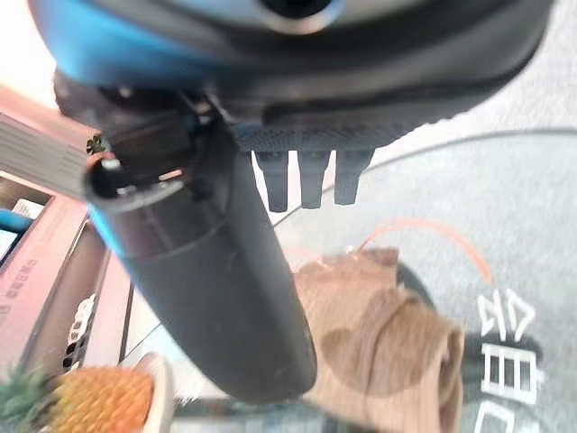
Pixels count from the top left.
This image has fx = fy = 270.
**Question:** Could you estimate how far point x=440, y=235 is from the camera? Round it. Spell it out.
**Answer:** Twenty inches

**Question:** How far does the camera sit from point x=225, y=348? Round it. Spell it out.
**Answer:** Three inches

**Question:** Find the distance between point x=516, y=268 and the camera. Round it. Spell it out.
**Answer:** Sixteen inches

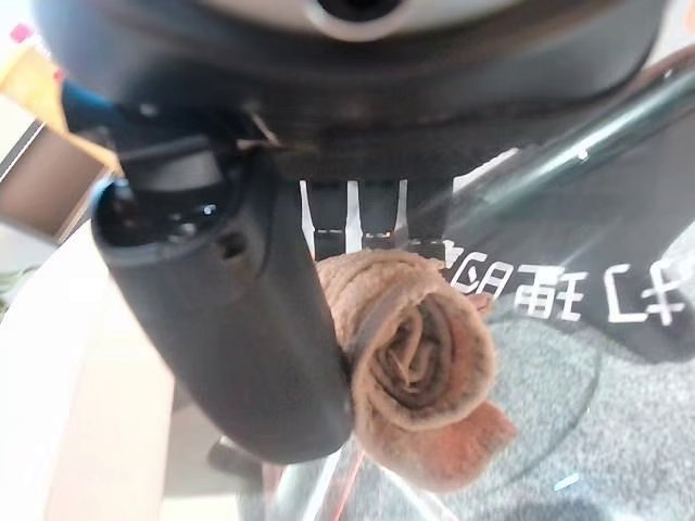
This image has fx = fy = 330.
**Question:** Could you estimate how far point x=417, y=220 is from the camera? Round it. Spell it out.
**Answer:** Four inches

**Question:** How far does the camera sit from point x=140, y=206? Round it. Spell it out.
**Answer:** Two inches

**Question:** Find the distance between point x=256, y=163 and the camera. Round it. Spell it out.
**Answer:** Two inches

